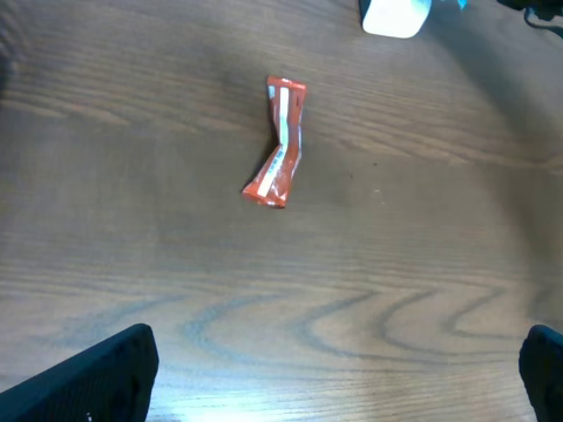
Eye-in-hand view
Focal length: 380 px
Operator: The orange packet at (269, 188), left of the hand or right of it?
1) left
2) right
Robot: 1
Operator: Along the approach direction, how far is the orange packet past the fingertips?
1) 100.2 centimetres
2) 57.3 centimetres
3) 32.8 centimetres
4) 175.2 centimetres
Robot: 3
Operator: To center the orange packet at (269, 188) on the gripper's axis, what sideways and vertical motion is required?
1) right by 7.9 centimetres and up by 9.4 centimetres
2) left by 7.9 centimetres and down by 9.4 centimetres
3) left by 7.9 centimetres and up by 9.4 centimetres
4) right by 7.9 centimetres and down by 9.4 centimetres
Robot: 2
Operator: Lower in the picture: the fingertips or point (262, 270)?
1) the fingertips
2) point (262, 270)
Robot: 1
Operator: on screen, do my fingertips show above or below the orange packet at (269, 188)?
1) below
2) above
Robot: 1
